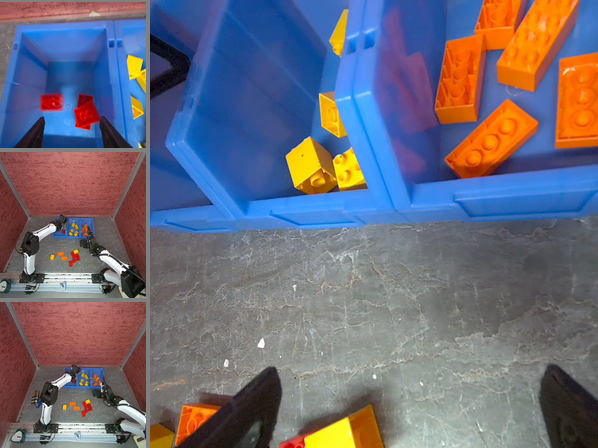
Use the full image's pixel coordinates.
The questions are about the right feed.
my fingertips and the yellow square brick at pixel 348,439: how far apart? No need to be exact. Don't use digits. four inches
